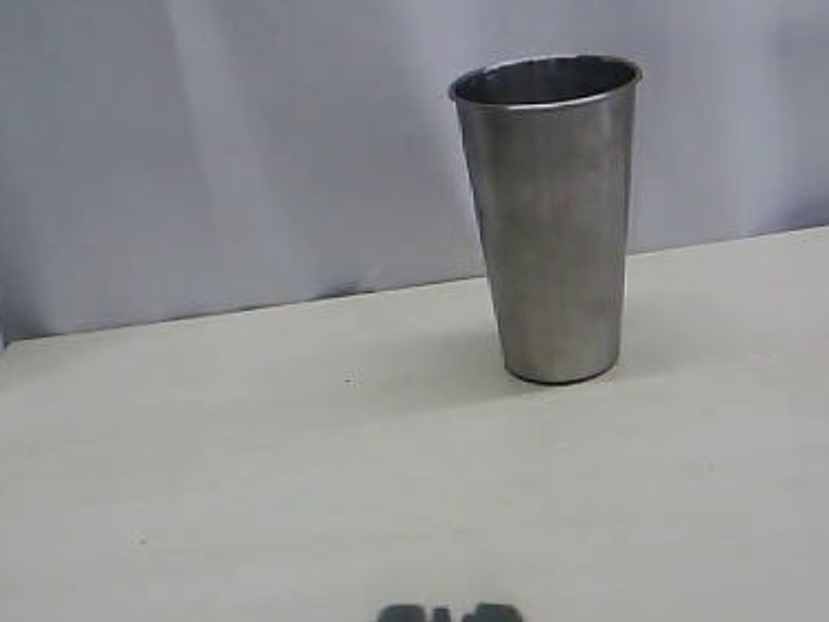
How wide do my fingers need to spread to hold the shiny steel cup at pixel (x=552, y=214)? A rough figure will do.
Approx. 7 centimetres
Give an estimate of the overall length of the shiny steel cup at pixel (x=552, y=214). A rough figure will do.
Approx. 17 centimetres
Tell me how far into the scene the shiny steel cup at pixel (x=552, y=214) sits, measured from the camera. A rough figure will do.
Approx. 50 centimetres
